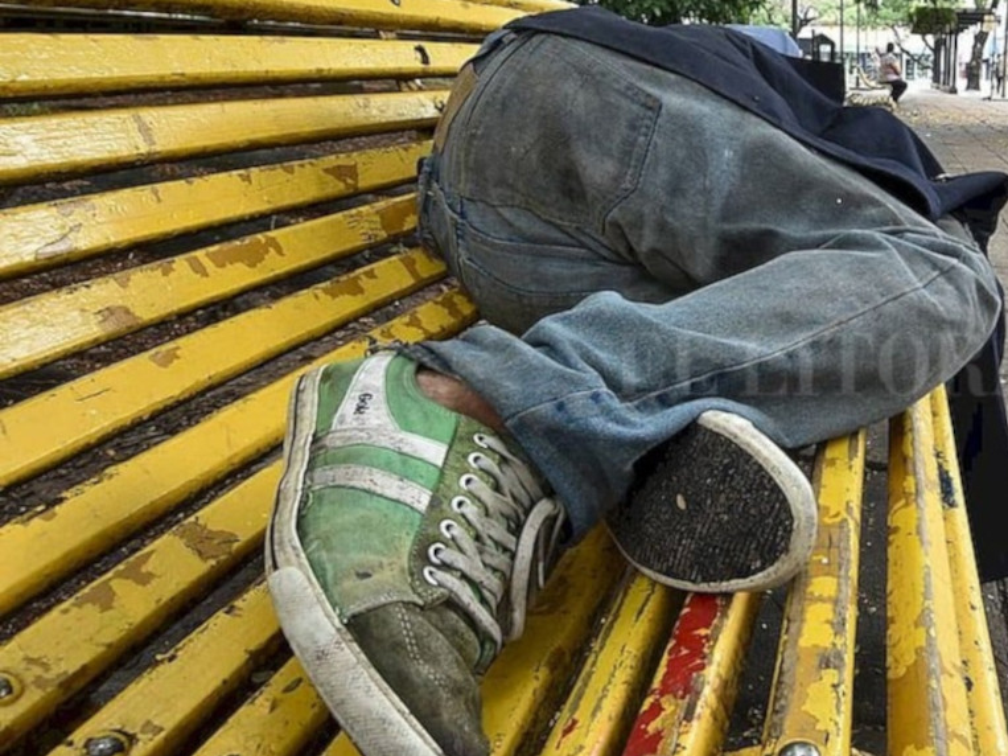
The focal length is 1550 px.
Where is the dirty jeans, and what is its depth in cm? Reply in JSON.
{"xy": [677, 271], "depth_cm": 147.2}
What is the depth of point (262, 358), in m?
1.452
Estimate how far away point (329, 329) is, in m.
1.558
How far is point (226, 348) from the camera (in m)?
1.418
